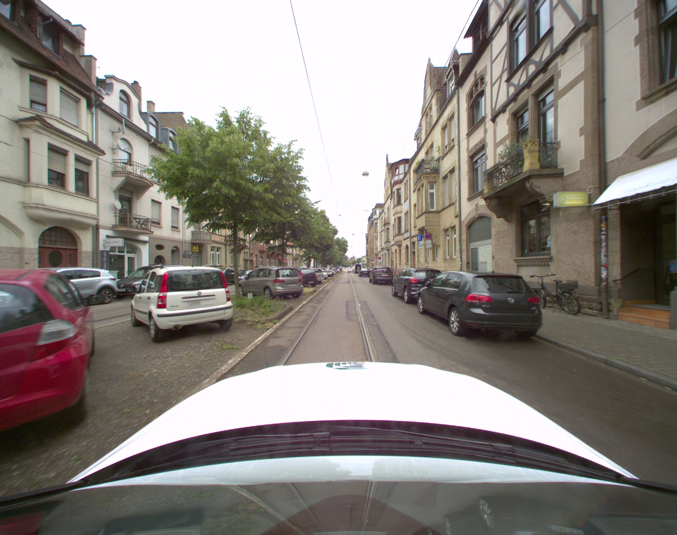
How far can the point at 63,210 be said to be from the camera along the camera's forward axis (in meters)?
12.9

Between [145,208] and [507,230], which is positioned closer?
[507,230]

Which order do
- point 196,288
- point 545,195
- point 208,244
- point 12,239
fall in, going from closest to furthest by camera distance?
point 196,288, point 545,195, point 12,239, point 208,244

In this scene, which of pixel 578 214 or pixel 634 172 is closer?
pixel 634 172

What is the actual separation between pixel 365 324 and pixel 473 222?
10484mm

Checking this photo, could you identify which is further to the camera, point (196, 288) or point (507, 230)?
point (507, 230)

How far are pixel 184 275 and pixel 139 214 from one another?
702 inches

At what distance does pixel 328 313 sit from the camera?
8.29 m

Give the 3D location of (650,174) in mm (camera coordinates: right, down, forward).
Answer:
(6567, -1919, 5412)

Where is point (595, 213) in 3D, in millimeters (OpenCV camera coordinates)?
(6715, -1371, 6736)

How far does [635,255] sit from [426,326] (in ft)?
17.9

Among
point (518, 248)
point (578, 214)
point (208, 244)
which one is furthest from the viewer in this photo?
point (208, 244)

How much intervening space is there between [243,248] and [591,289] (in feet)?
117

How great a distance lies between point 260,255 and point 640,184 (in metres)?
43.9

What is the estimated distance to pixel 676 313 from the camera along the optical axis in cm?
513

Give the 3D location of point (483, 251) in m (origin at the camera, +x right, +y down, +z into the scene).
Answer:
(7.12, -0.72, 12.84)

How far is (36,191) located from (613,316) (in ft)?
73.8

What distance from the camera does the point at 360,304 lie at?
1029 centimetres

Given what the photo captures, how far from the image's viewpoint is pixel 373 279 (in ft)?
73.5

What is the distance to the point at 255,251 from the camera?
138ft

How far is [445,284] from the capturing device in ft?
21.6

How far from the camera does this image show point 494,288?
521cm

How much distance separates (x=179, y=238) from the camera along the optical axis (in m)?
23.0
